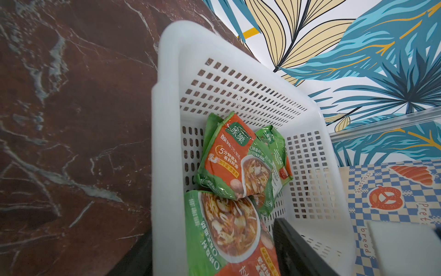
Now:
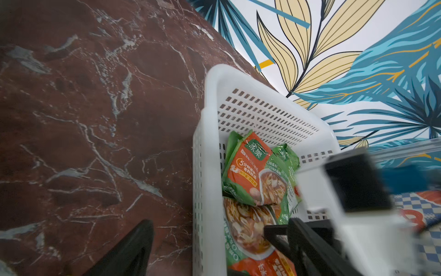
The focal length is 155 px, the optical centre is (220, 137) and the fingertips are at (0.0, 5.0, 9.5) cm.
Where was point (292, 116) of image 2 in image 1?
[279, 94]
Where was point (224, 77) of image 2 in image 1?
[190, 41]
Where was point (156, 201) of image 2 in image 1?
[114, 208]
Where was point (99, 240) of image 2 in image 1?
[29, 272]
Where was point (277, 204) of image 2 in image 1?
[260, 193]
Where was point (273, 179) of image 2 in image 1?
[256, 166]
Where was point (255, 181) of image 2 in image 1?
[237, 171]
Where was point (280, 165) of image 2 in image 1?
[264, 150]
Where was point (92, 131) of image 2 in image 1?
[2, 124]
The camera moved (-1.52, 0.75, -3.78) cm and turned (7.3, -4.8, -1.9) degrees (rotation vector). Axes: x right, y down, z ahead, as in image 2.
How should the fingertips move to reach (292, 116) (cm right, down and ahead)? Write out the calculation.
Match in image 1: (279, 94)
Lens distortion: small
With the camera's turn undone = (279, 94) rotated by (-7.3, 4.8, 1.9) degrees = (294, 116)
Parallax in x = 294 - 292 = 2 px, too small to triangulate
Estimated depth: about 26.1 cm
Right of the camera: about 12.2 cm
Down from the camera: about -3.4 cm
From the fingertips = (right, down, depth) - fingertips = (12.2, -3.4, 26.1) - (0.0, 5.0, 9.5) = (12.2, -8.4, 16.6) cm
Between the fingers? no
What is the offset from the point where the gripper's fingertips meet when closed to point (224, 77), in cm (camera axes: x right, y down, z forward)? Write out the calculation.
Match in image 1: (190, 41)
Lens distortion: small
With the camera's turn undone = (190, 41) rotated by (-7.3, 4.8, 1.9) degrees = (207, 67)
Parallax in x = 207 - 224 = -17 px
Pixels from centre = 207 - 220 = -13 px
Depth = (focal length * move right - pixels from centre * move ahead) / parallax = (155 * (-1.52) - (-13) * (-3.78)) / (-17) = (-235.6 - 49.14) / (-17) = -284.74 / (-17) = 16.7 cm
Right of the camera: about 0.5 cm
Down from the camera: about -6.1 cm
From the fingertips = (right, down, depth) - fingertips = (0.5, -6.1, 16.7) - (0.0, 5.0, 9.5) = (0.5, -11.1, 7.2) cm
Between the fingers? no
